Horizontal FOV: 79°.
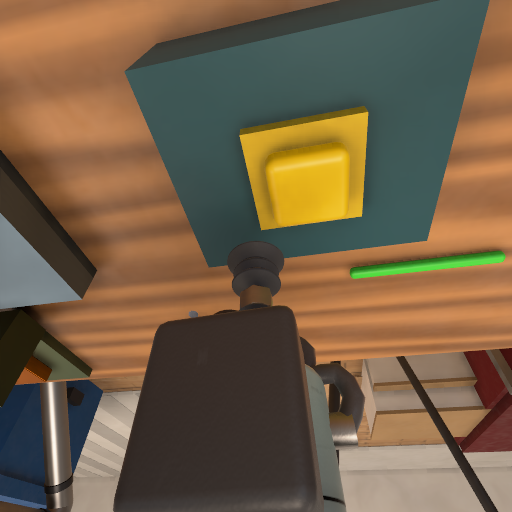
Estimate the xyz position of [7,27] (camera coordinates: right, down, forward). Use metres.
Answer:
(-0.131, -0.121, 0.163)

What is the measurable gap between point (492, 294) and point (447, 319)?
2.04 inches

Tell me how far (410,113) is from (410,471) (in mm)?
5200

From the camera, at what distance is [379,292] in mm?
313

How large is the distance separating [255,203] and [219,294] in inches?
6.79

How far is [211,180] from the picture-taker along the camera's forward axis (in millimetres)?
163

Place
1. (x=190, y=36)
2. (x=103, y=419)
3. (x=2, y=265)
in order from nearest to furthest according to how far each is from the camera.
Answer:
(x=190, y=36), (x=2, y=265), (x=103, y=419)

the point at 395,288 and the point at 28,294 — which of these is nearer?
the point at 28,294

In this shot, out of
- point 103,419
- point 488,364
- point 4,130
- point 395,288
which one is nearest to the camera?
point 4,130

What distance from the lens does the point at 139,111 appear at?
0.192 metres

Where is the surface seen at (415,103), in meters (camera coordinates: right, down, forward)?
(0.070, -0.067, 0.135)

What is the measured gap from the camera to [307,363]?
3.75 inches

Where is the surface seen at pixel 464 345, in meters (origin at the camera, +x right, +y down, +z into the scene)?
(0.258, 0.111, 0.383)

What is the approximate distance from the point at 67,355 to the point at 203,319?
1.384ft

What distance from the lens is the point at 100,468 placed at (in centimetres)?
426.9

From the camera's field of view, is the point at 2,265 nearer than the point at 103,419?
Yes

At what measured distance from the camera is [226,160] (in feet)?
0.510

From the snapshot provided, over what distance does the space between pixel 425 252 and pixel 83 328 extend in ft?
1.240

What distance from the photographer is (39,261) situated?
0.780 ft

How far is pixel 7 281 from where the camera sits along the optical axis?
255 mm

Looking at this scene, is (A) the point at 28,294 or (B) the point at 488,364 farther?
(B) the point at 488,364

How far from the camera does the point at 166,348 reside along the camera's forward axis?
64 mm

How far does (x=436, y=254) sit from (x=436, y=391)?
1.910m
